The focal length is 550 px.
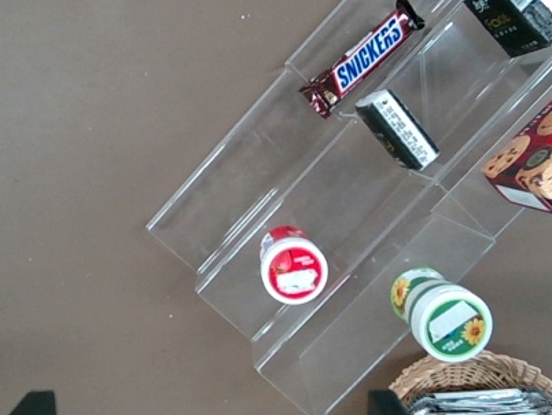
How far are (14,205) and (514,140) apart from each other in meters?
0.490

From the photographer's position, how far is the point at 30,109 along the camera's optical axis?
563mm

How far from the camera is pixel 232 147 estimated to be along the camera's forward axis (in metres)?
0.586

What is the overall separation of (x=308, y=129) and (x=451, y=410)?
0.336m

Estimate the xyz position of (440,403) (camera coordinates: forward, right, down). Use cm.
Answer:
(59.6, 17.5, 21.0)

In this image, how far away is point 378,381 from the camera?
65.5 centimetres

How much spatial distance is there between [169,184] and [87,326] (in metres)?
0.186

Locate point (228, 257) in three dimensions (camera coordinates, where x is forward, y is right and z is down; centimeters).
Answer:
(57.9, -5.1, 5.3)

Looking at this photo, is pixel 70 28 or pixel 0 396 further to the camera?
pixel 0 396

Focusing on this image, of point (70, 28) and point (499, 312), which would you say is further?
point (499, 312)

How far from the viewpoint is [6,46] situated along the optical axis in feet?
1.809

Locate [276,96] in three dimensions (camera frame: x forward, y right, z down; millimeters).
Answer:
(582, 0, -118)

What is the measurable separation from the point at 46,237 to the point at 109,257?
0.071 m

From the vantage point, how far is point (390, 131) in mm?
427

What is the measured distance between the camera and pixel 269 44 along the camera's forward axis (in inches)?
22.64

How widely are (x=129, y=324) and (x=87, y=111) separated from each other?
9.43 inches

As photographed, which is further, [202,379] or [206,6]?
[202,379]

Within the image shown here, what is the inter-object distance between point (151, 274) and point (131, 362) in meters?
0.106

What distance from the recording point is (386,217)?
0.592 metres

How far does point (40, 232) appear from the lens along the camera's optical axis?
1.916 ft

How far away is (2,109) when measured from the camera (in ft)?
1.841
